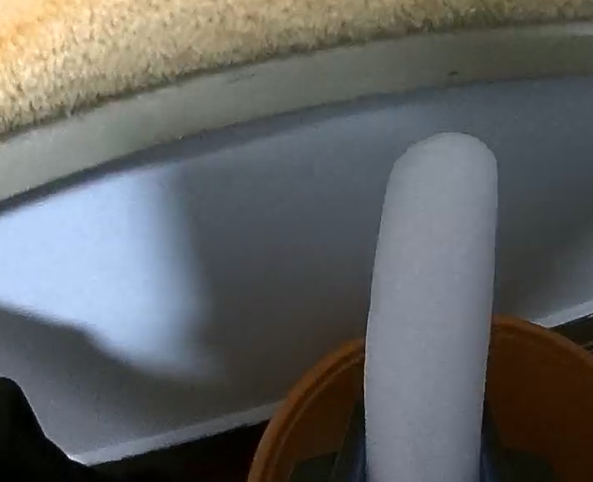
Tell me the distance between the camera and the point at (351, 324). Report lengths in cm. Leave out the unit.
Answer: 32.9
I'd like the distance from the camera to the point at (255, 37). Report lengths in cm. Leave out the unit.
Answer: 11.5
Need to know how much deeper the point at (508, 48) is than the point at (86, 57). Report lengths in cm. Leave out the unit.
Answer: 3.4
depth check: the point at (167, 301) vs the point at (54, 37), which is farther
Answer: point at (167, 301)
